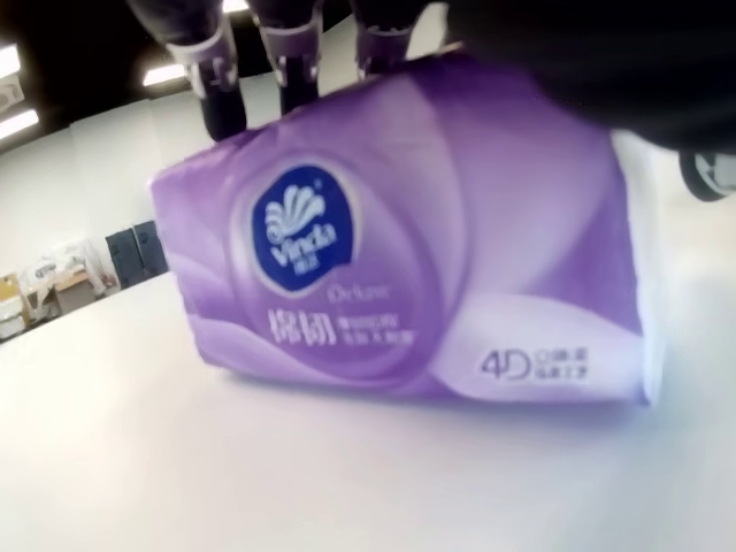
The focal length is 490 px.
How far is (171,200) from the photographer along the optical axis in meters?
0.13

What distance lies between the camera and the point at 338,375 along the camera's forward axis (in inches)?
4.38

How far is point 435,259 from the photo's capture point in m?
0.09

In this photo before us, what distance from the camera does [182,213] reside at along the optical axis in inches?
5.04

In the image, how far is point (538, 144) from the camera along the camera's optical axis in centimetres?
6.9

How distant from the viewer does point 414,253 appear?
0.287ft

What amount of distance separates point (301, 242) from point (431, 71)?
45 millimetres

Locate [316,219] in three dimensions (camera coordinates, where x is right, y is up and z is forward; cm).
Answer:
(-1.0, 1.2, 9.8)

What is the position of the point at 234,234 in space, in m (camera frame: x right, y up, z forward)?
(-0.032, 0.011, 0.115)

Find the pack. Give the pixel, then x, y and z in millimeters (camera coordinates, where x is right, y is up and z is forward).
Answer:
(401, 277), at (7, 0, 91)

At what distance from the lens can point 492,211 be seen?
7.6cm

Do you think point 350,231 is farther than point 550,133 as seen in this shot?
Yes

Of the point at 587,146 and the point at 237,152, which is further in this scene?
the point at 237,152

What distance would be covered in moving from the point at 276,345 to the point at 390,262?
0.147 ft

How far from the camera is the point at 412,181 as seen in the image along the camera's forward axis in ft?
0.27

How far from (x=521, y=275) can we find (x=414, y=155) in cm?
2.7

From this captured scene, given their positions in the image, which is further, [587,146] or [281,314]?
[281,314]

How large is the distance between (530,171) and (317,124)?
0.141ft
